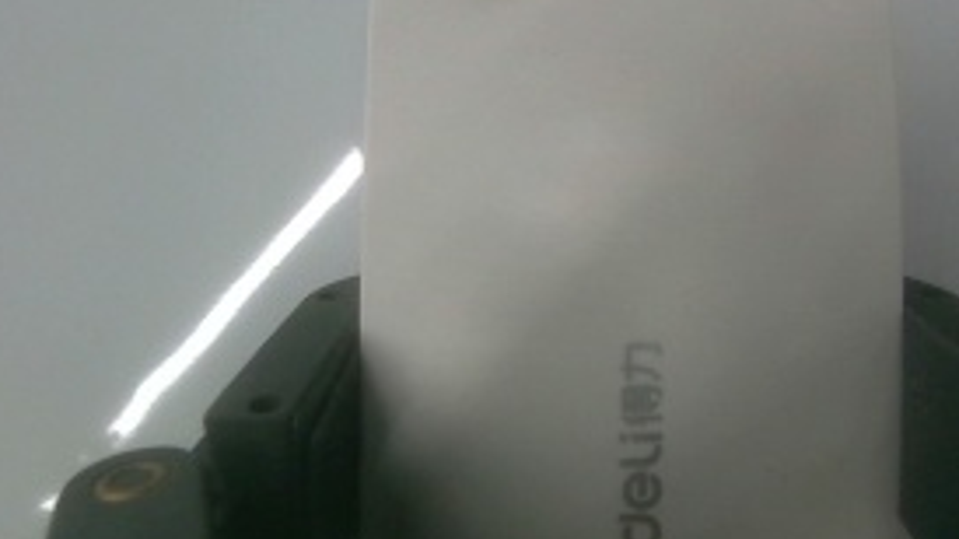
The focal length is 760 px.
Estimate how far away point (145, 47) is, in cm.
16.2
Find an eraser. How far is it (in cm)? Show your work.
Location: (631, 313)
Endpoints: (362, 285), (901, 285)
Span in the image = 901 - 362 = 539 px
Physical span ≈ 6.1 cm
Distance = focal length · physical span / span in the image = 760 · 6.1 / 539 = 8.6 cm
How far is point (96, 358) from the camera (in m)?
0.16
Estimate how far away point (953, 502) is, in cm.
7.6
